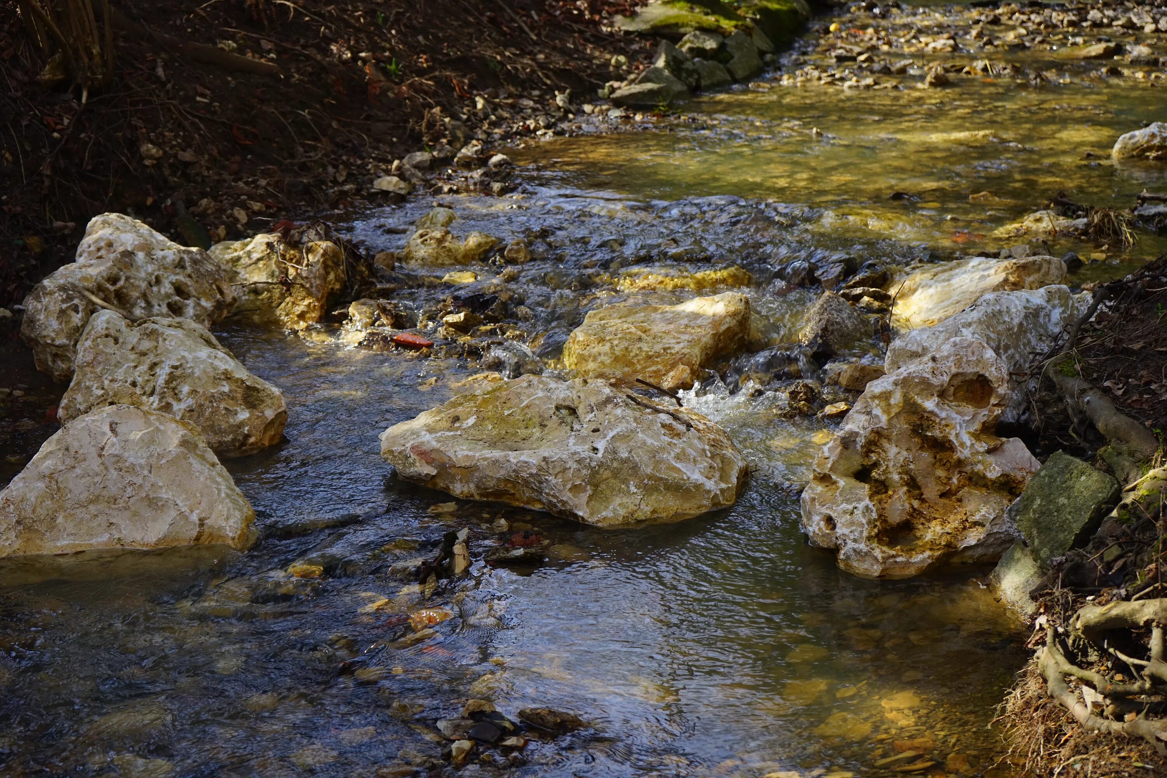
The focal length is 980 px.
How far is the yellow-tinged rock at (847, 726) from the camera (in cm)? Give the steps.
Endpoints: (821, 724), (870, 732)
Real span ≈ 15.6 cm
Apparent span = √((870 - 821)² + (732 - 724)²) = 50 px
Distance = focal length × real span / apparent span = 980 × 15.6 / 50 = 305.8 cm
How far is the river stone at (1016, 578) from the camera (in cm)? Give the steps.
Endpoints: (994, 568), (1036, 608)
Real span ≈ 21.6 cm
Apparent span = √((1036 - 994)² + (608 - 568)²) = 58 px
Distance = focal length × real span / apparent span = 980 × 21.6 / 58 = 365.0 cm
